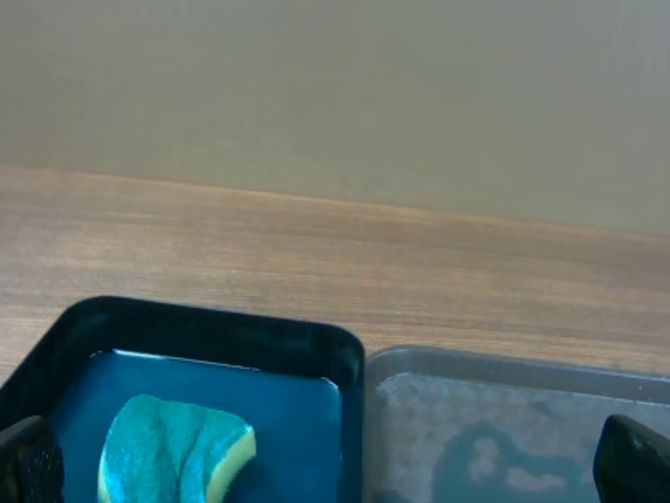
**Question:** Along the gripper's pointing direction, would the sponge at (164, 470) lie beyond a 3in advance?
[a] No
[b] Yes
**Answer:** b

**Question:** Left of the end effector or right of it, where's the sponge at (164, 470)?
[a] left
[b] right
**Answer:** a

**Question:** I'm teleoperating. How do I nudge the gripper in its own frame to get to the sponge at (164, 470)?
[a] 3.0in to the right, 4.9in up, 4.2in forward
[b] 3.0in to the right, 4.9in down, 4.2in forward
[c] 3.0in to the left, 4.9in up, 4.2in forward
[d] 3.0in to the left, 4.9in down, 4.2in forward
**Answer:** d

